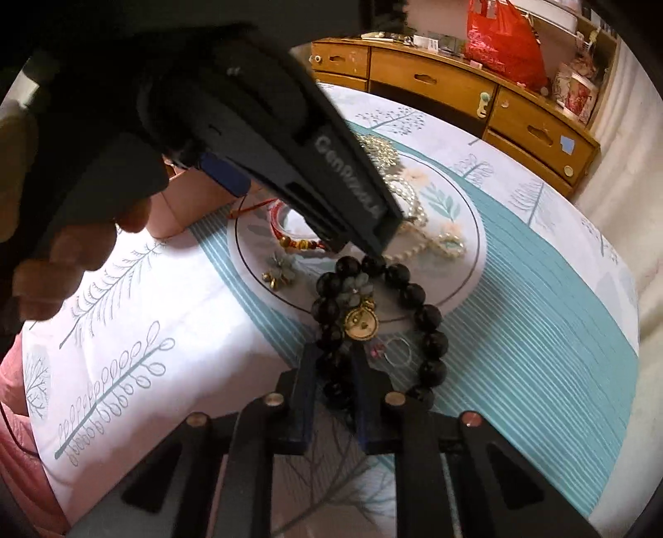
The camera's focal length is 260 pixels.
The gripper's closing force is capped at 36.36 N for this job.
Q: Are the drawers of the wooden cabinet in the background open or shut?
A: Shut
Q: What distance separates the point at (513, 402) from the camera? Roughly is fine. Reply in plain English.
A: The point at (513, 402) sits 0.11 m from the camera.
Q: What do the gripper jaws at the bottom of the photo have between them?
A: A black beaded bracelet
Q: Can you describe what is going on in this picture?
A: A black gripper is at a black beaded bracelet with a gold charm, above a table with a leaf-and-tree-patterned cloth and other jewellery, while a hand is visible at the left and a wooden cabinet stands behind.
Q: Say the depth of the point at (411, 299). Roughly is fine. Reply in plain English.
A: Seen from the camera, the point at (411, 299) lies at a depth of 0.14 m.
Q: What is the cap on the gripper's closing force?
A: The closing force is capped at 36.36 N.
